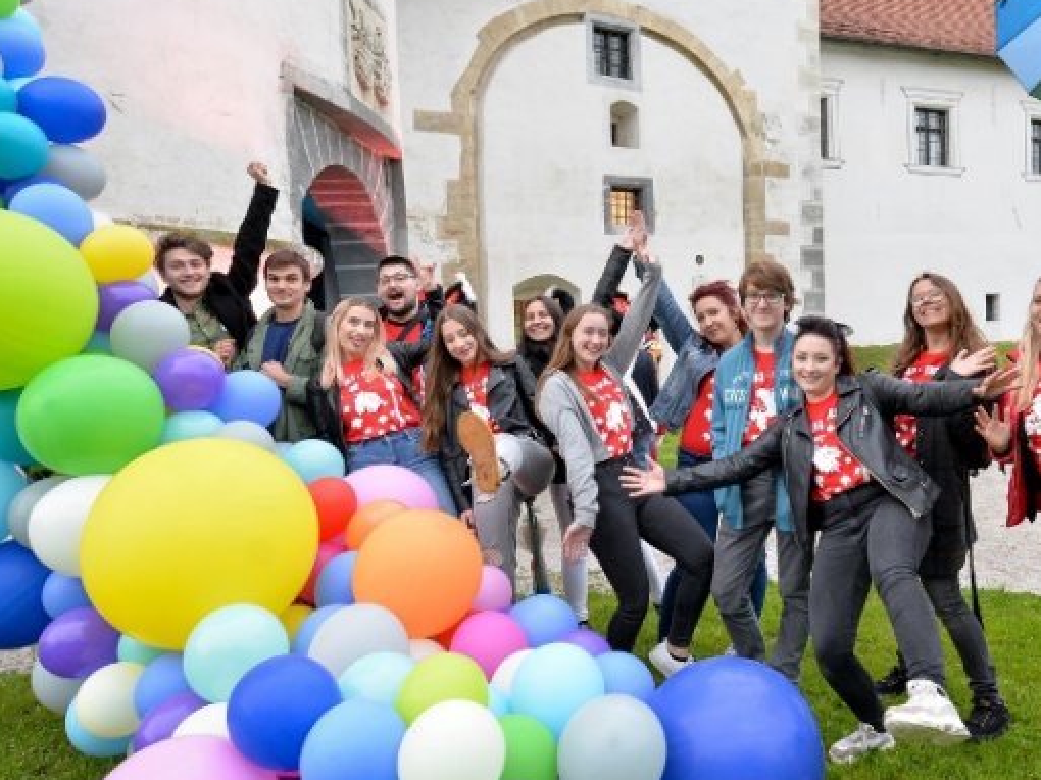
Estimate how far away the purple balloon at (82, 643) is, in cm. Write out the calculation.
Opposite edges: (37, 643), (117, 643)
True size: about 27.4 cm
Apparent size = 117 - 37 = 80 px
Focal length: about 950 px
Distance from the camera = focal length * true size / apparent size = 950 * 27.4 / 80 = 325.4 cm
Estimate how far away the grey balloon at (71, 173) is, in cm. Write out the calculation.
Opposite edges: (49, 152), (106, 186)
True size: about 25.2 cm
Apparent size = sqrt((106 - 49)^2 + (186 - 152)^2) = 66 px
Distance from the camera = focal length * true size / apparent size = 950 * 25.2 / 66 = 362.7 cm
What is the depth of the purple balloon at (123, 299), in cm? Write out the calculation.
Opposite edges: (96, 327), (154, 288)
True size: about 25.2 cm
Apparent size = sqrt((154 - 96)^2 + (327 - 288)^2) = 70 px
Distance from the camera = focal length * true size / apparent size = 950 * 25.2 / 70 = 342.0 cm
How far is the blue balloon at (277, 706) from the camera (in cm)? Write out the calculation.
Opposite edges: (311, 659), (247, 758)
True size: about 30.5 cm
Apparent size = sqrt((311 - 247)^2 + (758 - 659)^2) = 118 px
Distance from the camera = focal length * true size / apparent size = 950 * 30.5 / 118 = 245.6 cm
